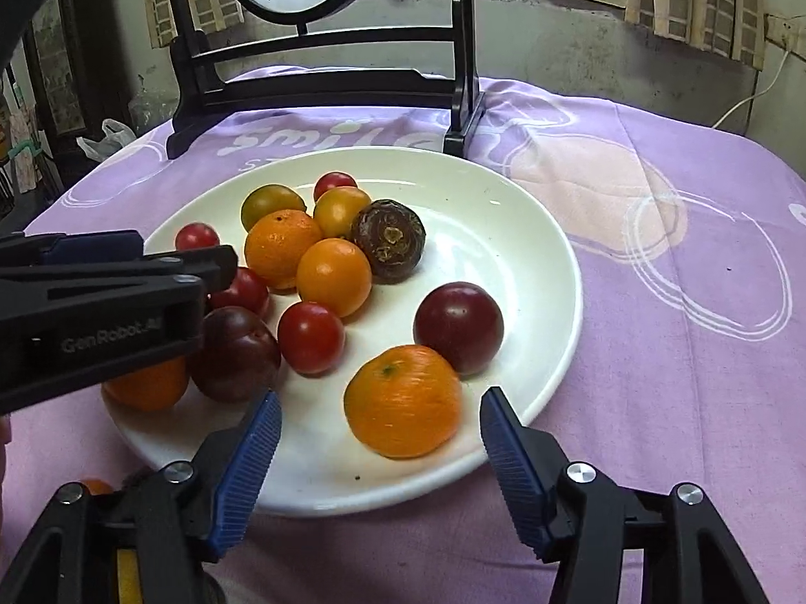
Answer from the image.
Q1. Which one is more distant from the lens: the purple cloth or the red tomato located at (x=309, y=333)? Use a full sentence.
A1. Of the purple cloth and the red tomato located at (x=309, y=333), the one sitting further away is the purple cloth.

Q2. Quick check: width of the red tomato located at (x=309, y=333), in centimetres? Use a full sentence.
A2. Width-wise, the red tomato located at (x=309, y=333) comes in at 2.9 cm.

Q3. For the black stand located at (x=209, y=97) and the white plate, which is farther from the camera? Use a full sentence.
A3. Between the black stand located at (x=209, y=97) and the white plate, the object deeper in the scene is the black stand.

